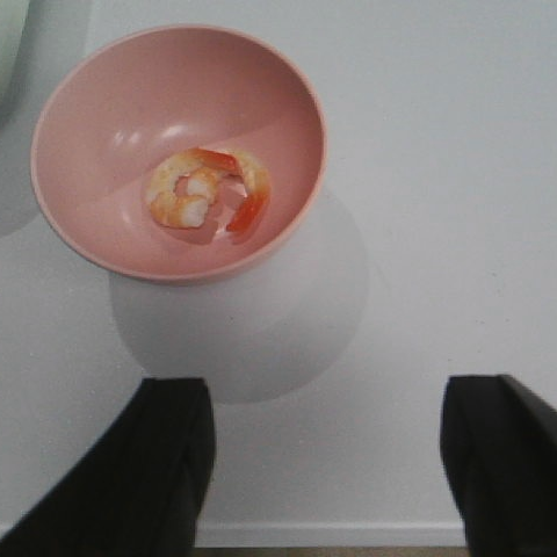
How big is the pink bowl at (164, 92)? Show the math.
Physical span ≈ 13.2 cm
Edges: (31, 154), (324, 154)
Span in the image = 324 − 31 = 293 px
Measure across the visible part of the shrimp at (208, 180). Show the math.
Physical span ≈ 3.7 cm
Edges: (205, 219), (211, 151)
Span in the image = √((211 − 205)² + (219 − 151)²) = 68 px
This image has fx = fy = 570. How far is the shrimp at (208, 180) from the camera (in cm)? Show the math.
Distance = focal length × physical span ÷ span in the image = 570 × 3.7 ÷ 68 = 31.0 cm
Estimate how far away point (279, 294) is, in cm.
30.5
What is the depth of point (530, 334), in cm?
30.0
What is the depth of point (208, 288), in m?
0.31
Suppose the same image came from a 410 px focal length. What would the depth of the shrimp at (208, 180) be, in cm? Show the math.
Distance = focal length × physical span ÷ span in the image = 410 × 3.7 ÷ 68 = 22.3 cm
